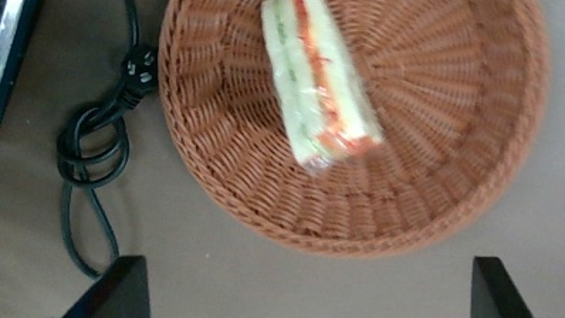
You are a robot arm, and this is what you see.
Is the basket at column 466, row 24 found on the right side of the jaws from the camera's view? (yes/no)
yes

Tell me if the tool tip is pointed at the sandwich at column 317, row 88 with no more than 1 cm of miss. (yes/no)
no

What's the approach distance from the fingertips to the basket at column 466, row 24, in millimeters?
about 292 mm

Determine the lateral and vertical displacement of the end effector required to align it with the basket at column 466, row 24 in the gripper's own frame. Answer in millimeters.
103 mm to the right; 56 mm up

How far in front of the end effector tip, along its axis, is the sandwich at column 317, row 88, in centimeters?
about 20.9 cm

